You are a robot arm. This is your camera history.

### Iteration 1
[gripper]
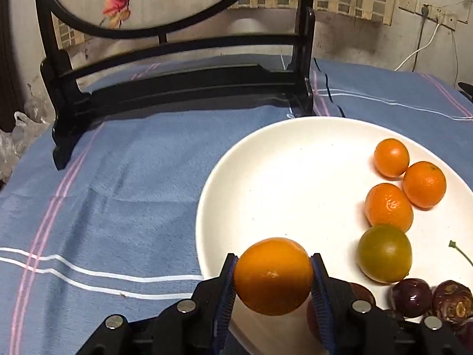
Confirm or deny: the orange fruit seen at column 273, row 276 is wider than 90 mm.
No
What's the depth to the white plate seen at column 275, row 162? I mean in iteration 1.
Roughly 216 mm

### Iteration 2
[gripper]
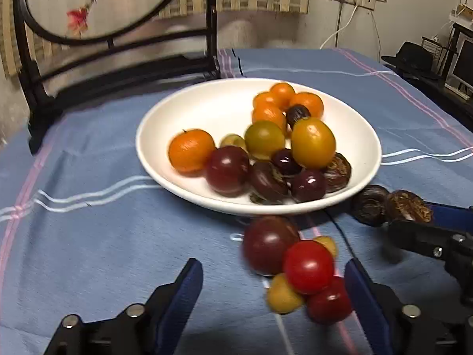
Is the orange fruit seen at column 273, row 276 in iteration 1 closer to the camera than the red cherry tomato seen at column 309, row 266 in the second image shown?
Yes
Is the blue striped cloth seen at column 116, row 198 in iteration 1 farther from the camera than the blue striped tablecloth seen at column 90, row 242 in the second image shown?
Yes
